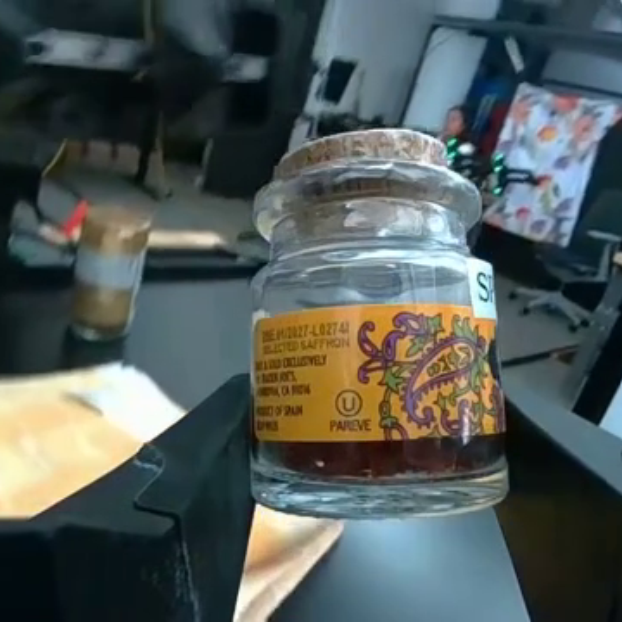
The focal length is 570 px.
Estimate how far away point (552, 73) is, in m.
4.510
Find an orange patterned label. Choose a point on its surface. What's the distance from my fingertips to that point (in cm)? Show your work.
Where the fingertips would meet: at (380, 402), depth: about 10.9 cm
Orange patterned label: at (374, 372), depth: about 8.0 cm
Forward = object depth - fingertip depth = 8.0 - 10.9 = -2.9 cm
Right of the fingertips: about -0.4 cm
Down from the fingertips: about -0.9 cm
Total distance = sqrt(forward^2 + right^2 + down^2) = sqrt((-2.9)^2 + (-0.4)^2 + (-0.9)^2) = 3.1 cm
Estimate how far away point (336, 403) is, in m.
0.081
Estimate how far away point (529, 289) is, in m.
4.504
